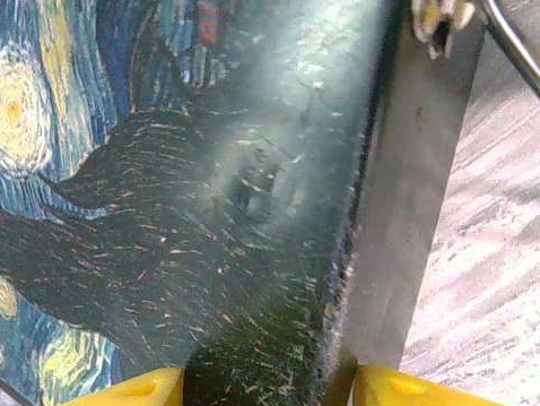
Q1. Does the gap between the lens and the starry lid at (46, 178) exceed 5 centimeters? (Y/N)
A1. Y

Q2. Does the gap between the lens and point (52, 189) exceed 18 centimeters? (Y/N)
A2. N

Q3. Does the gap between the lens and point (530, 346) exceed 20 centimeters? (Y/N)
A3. N

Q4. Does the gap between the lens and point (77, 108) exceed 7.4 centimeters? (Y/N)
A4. Y

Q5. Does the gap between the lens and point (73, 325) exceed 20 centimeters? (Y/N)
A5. N

